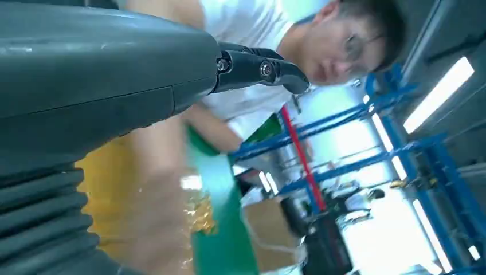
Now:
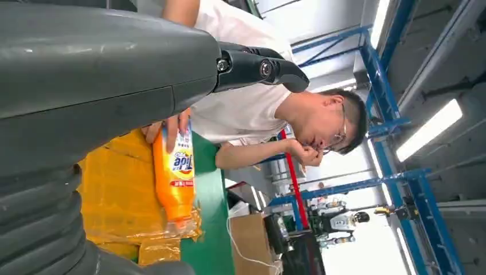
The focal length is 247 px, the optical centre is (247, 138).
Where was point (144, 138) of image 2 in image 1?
hidden
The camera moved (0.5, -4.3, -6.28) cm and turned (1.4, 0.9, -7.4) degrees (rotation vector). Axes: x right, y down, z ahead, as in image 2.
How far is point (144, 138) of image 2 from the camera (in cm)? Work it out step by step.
Same point in image 1: hidden, so can't triangulate
Estimated depth ≈ 52.4 cm
